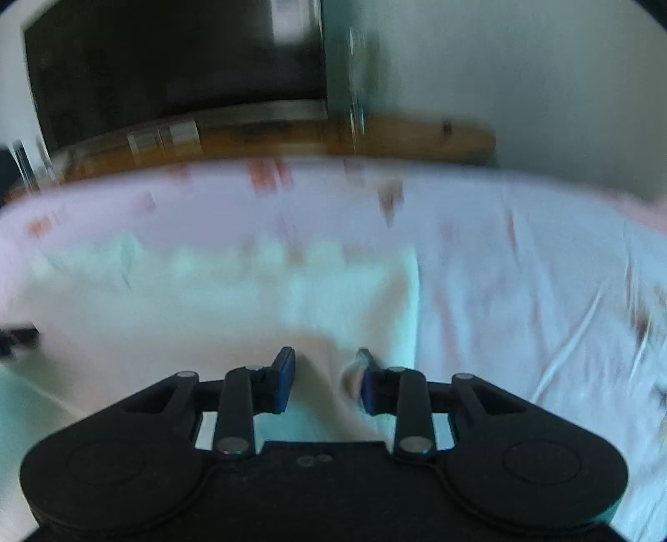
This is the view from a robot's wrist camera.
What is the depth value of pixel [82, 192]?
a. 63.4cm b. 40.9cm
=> b. 40.9cm
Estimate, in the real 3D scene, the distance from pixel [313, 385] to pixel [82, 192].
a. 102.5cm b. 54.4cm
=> b. 54.4cm
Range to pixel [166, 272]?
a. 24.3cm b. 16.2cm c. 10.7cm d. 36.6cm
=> a. 24.3cm
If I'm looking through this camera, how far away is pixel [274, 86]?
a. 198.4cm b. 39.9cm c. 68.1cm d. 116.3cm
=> c. 68.1cm
